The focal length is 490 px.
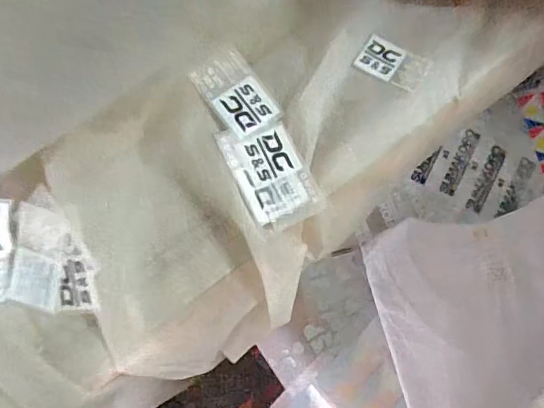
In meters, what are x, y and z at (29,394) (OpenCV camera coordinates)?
(-0.161, 0.127, 0.329)

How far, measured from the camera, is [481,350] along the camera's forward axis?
1.300ft

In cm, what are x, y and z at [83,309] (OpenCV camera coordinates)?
(-12.5, 7.0, 32.9)

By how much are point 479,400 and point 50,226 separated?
35.0 cm

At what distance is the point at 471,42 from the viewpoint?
361mm

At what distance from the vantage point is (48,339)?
1.097 ft

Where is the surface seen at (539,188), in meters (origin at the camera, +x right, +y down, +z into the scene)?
(0.240, -0.014, 0.426)

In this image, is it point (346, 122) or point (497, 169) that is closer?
point (346, 122)

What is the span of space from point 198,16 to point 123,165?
0.391 feet

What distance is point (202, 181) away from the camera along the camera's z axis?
343 millimetres

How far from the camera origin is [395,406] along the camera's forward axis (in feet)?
1.351

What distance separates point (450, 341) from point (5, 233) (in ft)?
1.144

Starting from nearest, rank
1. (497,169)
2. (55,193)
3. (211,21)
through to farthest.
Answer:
(55,193)
(211,21)
(497,169)

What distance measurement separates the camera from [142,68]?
1.107 ft

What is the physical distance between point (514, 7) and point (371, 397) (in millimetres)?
337

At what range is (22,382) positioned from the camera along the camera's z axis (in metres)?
0.326

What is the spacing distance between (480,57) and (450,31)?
3.0cm

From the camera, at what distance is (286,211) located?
1.091 ft

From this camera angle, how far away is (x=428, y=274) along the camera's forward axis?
41.4cm

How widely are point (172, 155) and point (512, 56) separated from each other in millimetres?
262

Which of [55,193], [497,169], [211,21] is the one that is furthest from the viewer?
[497,169]

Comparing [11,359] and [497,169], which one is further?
[497,169]
